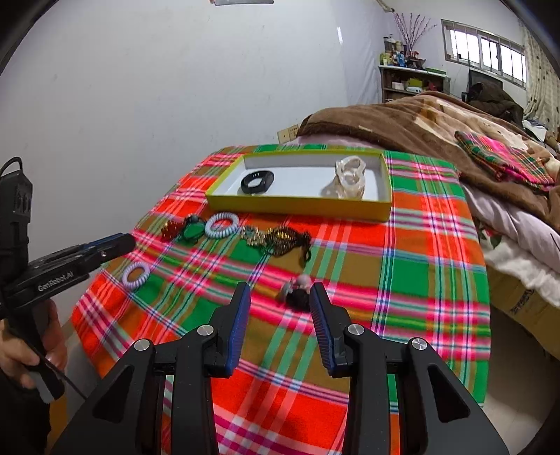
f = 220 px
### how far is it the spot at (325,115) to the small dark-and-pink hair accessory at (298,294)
56.4 cm

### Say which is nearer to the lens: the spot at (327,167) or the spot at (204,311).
the spot at (204,311)

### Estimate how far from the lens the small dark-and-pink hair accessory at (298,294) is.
19.9 cm

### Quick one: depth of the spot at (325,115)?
56.2 cm

